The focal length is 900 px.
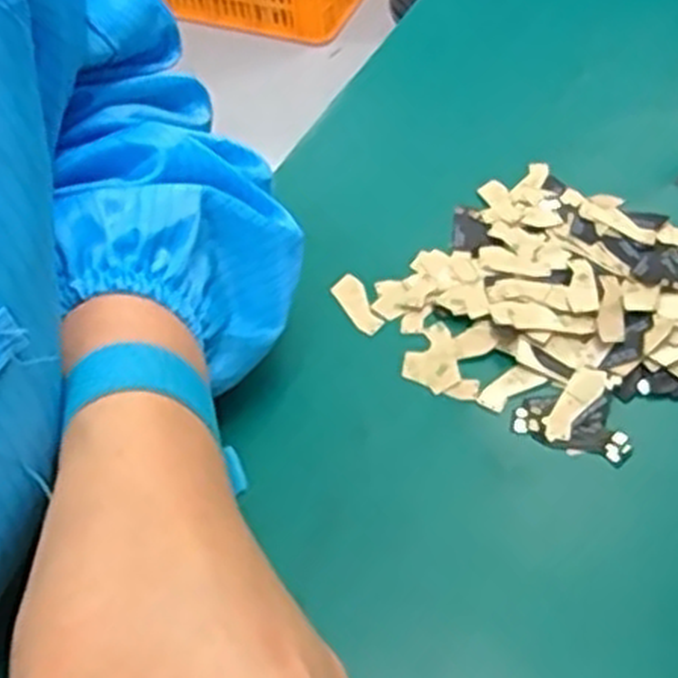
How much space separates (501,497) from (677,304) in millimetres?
123

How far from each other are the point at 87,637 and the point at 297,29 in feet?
5.687

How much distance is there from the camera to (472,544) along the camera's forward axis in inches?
13.45

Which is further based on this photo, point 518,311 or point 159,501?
point 518,311

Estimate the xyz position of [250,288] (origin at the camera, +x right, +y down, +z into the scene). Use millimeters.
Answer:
(-34, -20, 358)

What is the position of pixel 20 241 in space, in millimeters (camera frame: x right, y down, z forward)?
(-86, -27, 255)

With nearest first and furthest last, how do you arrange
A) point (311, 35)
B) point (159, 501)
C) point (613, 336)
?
point (159, 501) → point (613, 336) → point (311, 35)

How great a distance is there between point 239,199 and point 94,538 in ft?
0.493

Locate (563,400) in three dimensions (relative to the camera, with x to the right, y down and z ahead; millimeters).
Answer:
(94, 26, 373)

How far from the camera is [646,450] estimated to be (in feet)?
1.181

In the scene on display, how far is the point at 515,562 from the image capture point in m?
0.337

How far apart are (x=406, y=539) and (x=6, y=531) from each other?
0.144 metres

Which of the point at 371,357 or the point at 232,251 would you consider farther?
the point at 371,357

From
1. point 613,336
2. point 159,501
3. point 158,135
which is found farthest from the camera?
point 613,336

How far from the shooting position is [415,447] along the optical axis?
368 millimetres

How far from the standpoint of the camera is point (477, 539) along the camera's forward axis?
34.2 cm

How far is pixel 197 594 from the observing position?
23.4 centimetres

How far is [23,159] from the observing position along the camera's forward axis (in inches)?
9.94

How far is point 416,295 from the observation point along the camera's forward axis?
41.8 cm

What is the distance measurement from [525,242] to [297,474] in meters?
0.156

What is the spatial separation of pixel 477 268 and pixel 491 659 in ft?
0.568

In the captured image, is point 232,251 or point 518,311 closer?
point 232,251

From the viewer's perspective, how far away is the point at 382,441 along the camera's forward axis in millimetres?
373
